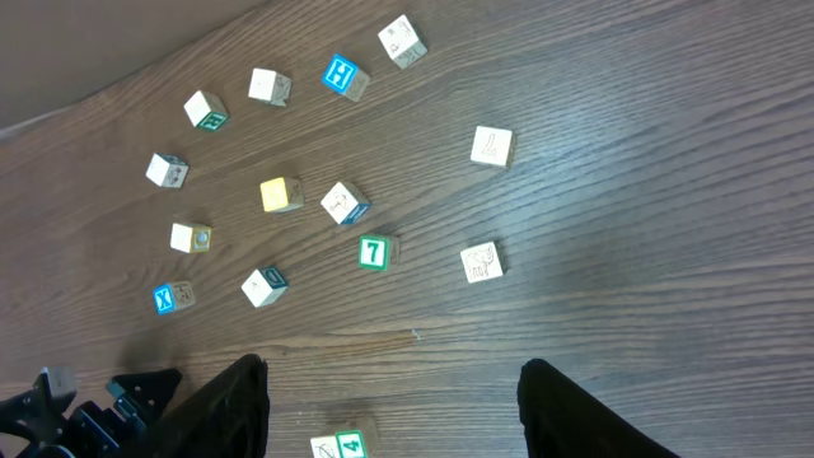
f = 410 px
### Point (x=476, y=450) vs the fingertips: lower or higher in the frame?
lower

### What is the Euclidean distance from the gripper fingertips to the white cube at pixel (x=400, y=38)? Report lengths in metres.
0.346 m

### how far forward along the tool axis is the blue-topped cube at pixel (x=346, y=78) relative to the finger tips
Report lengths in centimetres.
34.4 cm

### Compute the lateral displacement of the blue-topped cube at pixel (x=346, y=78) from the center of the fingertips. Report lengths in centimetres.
5.7 cm left

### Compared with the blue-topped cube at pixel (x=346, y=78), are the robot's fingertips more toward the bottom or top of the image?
bottom

